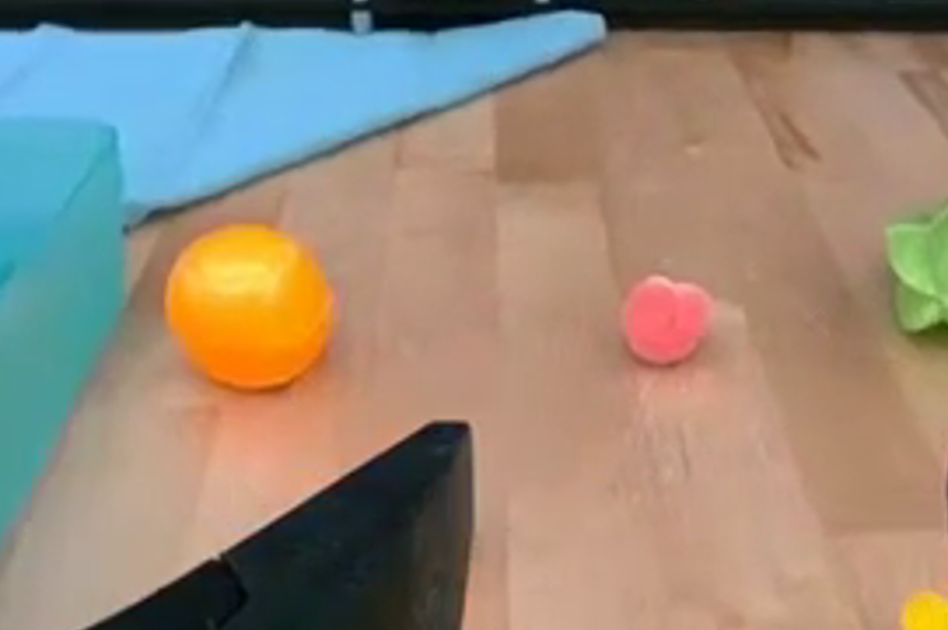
- Scanning the photo from right to left, which object comes up first: the orange fruit at (x=250, y=295) or the pink toy?
- the pink toy
- In this photo, which way should my eyes move to go from the orange fruit at (x=250, y=295) to the pink toy, right or left?
- right
